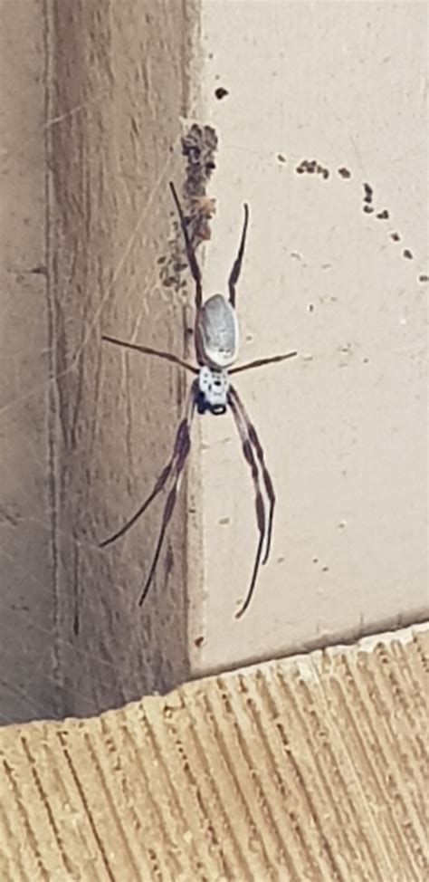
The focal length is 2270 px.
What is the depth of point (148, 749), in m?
0.422
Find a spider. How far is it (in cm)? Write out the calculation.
Location: (213, 399)
Edge pixels: (173, 186), (238, 617)
Size in pixels = √((238 − 173)² + (617 − 186)²) = 436 px
Physical size ≈ 8.1 cm
Distance from the camera = focal length × physical size ÷ size in pixels = 2270 × 8.1 ÷ 436 = 42.2 cm
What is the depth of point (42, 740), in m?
0.414
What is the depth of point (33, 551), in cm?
43.6
